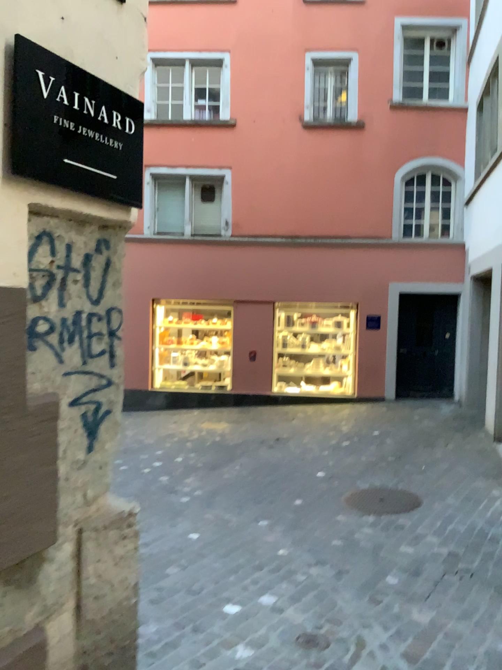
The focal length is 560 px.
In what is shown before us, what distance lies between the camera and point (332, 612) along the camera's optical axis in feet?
10.5

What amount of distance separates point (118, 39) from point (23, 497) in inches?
63.9

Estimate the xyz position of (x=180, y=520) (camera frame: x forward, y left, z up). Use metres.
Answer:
(4.77, 0.59, -1.65)

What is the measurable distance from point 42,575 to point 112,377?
0.73 meters

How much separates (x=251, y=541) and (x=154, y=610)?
4.12ft

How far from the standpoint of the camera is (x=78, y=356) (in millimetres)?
2012

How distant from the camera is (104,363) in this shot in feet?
7.03

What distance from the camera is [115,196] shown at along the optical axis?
2006 mm

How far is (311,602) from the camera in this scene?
332 centimetres

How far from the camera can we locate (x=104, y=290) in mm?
2105

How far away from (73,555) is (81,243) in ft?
3.66

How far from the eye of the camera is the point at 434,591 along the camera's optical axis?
348 cm

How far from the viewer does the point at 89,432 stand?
208cm

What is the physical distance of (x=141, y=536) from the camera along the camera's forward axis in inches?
173

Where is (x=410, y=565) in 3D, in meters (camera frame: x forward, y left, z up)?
(3.86, -1.11, -1.64)

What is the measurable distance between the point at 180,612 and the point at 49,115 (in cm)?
266

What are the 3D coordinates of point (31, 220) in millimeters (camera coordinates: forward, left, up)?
(1772, 694, 342)
